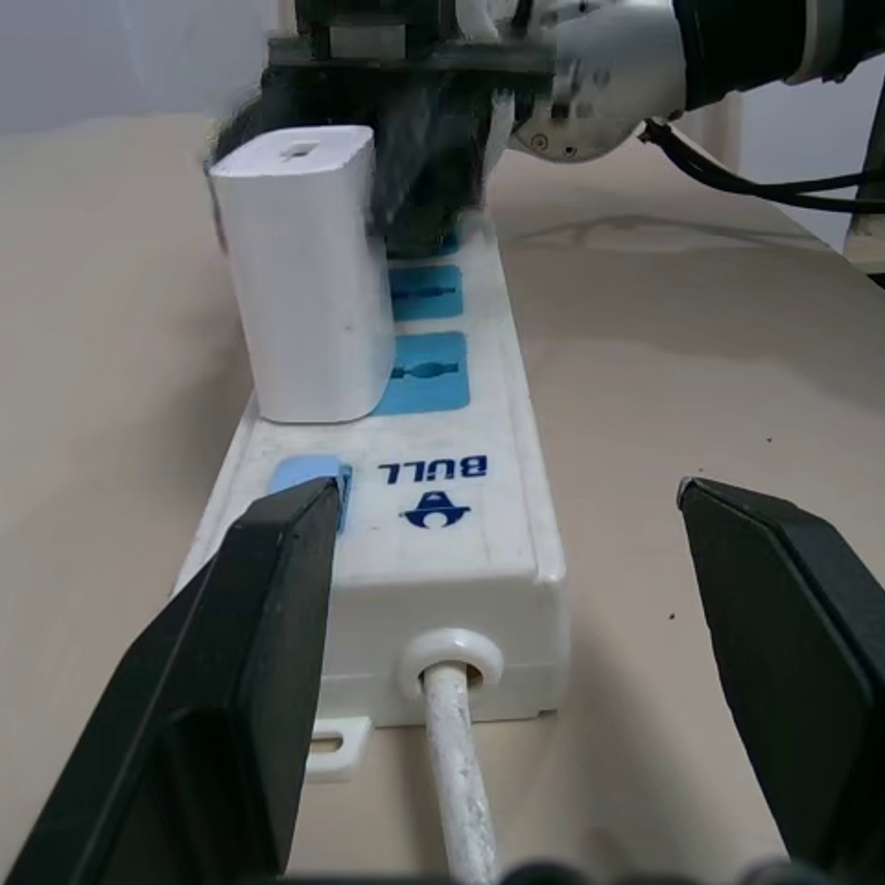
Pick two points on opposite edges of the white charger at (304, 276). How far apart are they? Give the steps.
Actual size ≈ 2.9 cm
Edge pixels: (232, 285), (386, 267)
Size in the image = √((386 - 232)² + (285 - 267)²) = 155 px
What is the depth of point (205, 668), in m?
0.06
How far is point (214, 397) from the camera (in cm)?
21.3
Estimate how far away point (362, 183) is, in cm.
12.5
